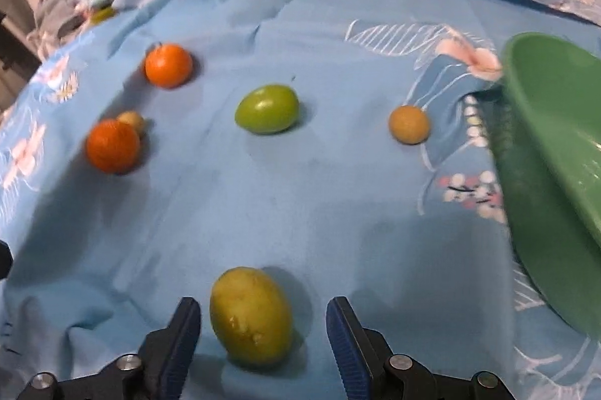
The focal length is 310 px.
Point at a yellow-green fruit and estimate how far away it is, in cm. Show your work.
Location: (250, 310)
Opposite edges: (210, 316), (292, 316)
Size in the image = 292 − 210 = 82 px
True size ≈ 3.4 cm
Distance = focal length × true size / size in the image = 310 × 3.4 / 82 = 12.9 cm
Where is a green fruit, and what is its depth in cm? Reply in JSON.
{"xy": [267, 110], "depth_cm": 18.9}
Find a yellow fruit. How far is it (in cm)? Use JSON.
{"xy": [408, 121], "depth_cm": 16.8}
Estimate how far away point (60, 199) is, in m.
0.190
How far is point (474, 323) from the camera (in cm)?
9.8
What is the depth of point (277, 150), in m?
0.200
